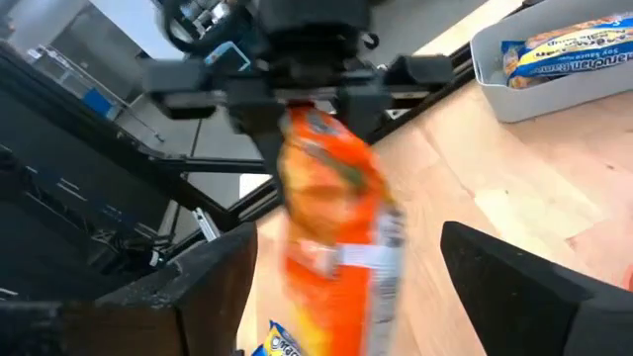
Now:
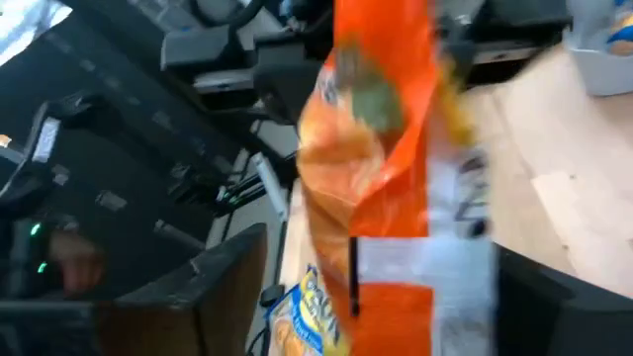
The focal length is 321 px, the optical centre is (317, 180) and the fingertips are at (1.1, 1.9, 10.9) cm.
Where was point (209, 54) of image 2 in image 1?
[186, 84]
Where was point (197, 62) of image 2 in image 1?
[175, 90]
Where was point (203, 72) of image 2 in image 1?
[174, 93]
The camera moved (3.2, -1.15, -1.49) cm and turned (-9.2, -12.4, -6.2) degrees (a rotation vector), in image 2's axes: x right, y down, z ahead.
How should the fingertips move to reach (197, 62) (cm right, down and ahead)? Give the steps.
In image 1: (175, 90)
Lens distortion: small
Without the rotation = (175, 90) rotated by (9.2, 12.4, 6.2) degrees = (259, 28)
Disparity in x = 259 - 197 = 62 px
Pixels from centre = 259 - 317 = -58 px
Depth = (focal length * move right - pixels from centre * move ahead) / disparity = (321 * 3.2 - (-58) * (-1.49)) / 62 = (1027.2 - 86.42) / 62 = 940.78 / 62 = 15.2 cm
Right of the camera = (x - centre x) * depth / focal length = (197 - 317) * 15.2 / 321 = -5.7 cm
Down from the camera = (y - centre y) * depth / focal length = (62 - 180) * 15.2 / 321 = -5.6 cm
From the fingertips = (right, down, depth) - fingertips = (-5.7, -5.6, 15.2) - (1.1, 1.9, 10.9) = (-6.8, -7.5, 4.3) cm
Between the fingers? no
